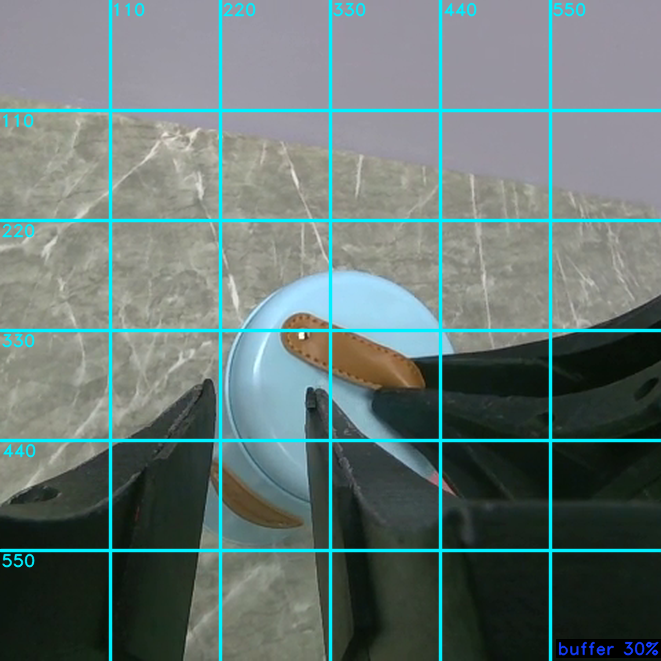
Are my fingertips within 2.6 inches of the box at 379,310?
No
